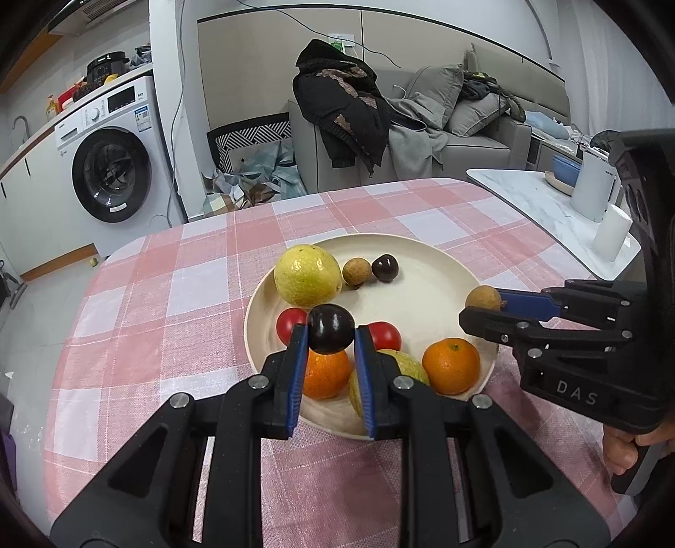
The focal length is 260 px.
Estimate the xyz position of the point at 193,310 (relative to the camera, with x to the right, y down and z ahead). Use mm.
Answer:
(-141, 37, 227)

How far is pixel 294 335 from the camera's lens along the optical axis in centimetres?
11.1

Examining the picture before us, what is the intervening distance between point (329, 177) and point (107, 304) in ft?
2.942

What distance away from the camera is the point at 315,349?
0.388ft

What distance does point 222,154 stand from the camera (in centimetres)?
143.4

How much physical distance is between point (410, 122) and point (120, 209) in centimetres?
142.4

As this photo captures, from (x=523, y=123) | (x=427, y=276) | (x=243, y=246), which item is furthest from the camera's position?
(x=523, y=123)

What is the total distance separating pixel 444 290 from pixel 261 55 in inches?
70.66

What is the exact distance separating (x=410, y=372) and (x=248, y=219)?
31.0 cm

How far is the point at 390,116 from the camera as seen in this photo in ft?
3.230

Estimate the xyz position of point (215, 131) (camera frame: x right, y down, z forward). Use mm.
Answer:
(-769, -895, 1339)

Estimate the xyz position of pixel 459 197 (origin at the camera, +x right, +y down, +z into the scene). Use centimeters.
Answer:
(20.6, -12.7, 39.3)

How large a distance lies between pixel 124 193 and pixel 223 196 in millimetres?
527

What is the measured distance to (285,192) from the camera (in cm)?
134.4

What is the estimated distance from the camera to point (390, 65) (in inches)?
56.49

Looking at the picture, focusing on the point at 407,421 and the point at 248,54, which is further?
the point at 248,54

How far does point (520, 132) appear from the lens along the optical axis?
1.106 meters

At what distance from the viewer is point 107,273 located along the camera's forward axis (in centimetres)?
26.9

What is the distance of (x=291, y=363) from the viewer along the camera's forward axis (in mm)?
90

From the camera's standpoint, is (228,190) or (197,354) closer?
(197,354)

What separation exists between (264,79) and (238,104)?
24.0 cm

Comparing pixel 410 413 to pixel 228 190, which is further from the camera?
pixel 228 190

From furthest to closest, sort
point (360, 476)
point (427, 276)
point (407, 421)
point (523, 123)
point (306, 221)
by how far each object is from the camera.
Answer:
point (523, 123) > point (306, 221) > point (427, 276) > point (360, 476) > point (407, 421)
